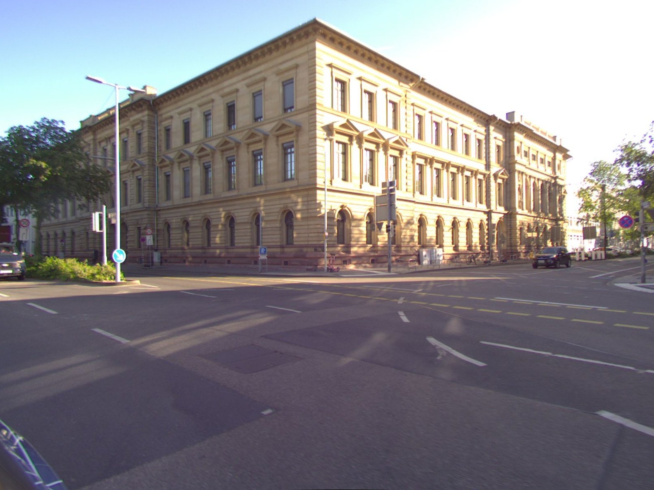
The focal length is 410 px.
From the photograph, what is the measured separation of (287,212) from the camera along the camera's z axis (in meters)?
30.2

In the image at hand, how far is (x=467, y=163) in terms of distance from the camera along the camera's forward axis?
43.6 meters

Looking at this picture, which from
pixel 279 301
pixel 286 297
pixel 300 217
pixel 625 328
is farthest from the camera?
pixel 300 217

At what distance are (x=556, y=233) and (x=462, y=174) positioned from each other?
18949mm

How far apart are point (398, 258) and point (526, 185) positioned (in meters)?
29.8

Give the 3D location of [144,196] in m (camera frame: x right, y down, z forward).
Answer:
(-18.48, -4.81, 42.18)

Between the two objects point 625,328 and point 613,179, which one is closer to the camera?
point 625,328

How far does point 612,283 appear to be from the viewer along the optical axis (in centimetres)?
1814

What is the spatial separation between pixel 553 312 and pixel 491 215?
4017 centimetres

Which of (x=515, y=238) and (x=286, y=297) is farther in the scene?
(x=515, y=238)

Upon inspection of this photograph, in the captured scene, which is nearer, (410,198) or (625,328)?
(625,328)

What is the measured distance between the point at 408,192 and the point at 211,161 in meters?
17.4

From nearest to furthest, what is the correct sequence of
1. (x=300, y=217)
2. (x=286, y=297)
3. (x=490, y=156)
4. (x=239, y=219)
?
(x=286, y=297), (x=300, y=217), (x=239, y=219), (x=490, y=156)

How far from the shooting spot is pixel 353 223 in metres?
30.1

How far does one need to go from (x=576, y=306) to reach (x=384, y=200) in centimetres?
1960

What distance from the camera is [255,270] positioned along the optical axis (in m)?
29.8

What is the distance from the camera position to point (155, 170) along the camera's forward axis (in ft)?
139

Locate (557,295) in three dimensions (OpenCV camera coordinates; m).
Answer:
(7.39, 1.56, 12.78)

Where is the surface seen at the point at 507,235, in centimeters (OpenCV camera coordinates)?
(2213, -113, 4908)

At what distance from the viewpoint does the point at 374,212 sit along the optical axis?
3201 cm

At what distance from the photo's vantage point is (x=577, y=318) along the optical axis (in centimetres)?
808

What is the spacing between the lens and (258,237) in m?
32.8

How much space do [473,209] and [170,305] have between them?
3854 centimetres
